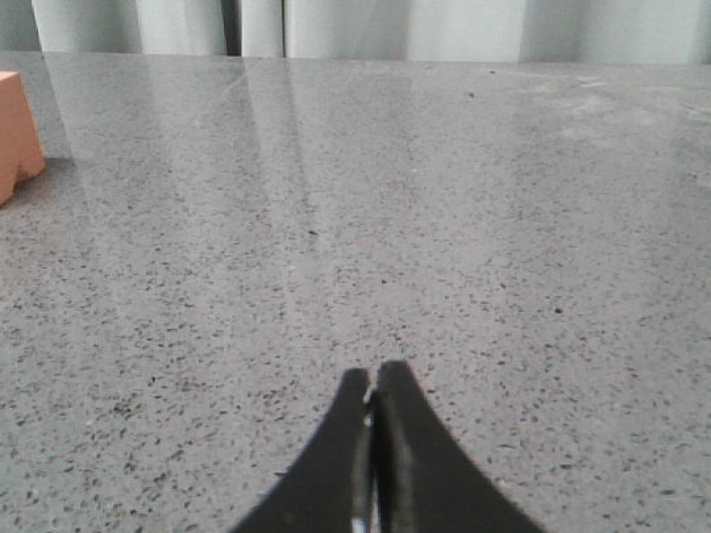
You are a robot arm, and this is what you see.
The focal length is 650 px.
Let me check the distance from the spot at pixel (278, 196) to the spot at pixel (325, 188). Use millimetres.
Straight-line distance, the spot at pixel (278, 196) to the spot at pixel (325, 188): 28 millimetres.
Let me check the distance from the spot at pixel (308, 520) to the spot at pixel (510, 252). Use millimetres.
Straight-line distance, the spot at pixel (308, 520) to the spot at pixel (510, 252): 254 millimetres.
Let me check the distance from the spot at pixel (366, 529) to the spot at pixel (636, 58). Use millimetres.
Straight-line distance, the spot at pixel (366, 529) to the spot at pixel (636, 58): 647 millimetres.
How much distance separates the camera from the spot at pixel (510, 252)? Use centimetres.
The spot at pixel (510, 252) lies at roughly 30.9 centimetres from the camera.
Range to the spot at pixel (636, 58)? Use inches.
Seen from the camera, the spot at pixel (636, 58) lies at a depth of 24.1 inches.
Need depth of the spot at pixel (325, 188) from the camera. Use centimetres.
The camera is separated from the spot at pixel (325, 188) by 37.6 centimetres.
